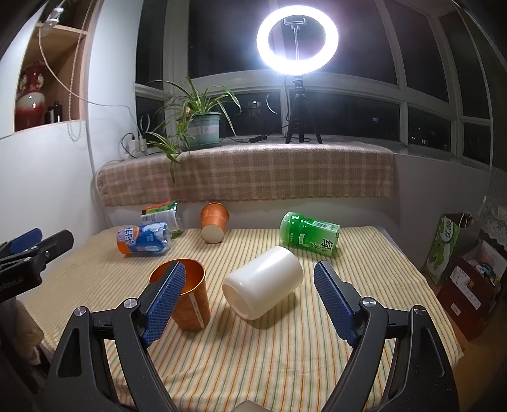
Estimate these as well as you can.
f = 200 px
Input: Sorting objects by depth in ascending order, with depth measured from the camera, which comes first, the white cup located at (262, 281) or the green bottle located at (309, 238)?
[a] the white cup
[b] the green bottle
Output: [a] the white cup
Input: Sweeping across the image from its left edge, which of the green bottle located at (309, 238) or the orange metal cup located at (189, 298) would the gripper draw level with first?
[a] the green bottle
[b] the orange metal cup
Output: [b] the orange metal cup
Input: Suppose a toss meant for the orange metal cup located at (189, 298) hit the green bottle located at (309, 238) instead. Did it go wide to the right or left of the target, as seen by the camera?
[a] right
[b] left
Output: [a] right
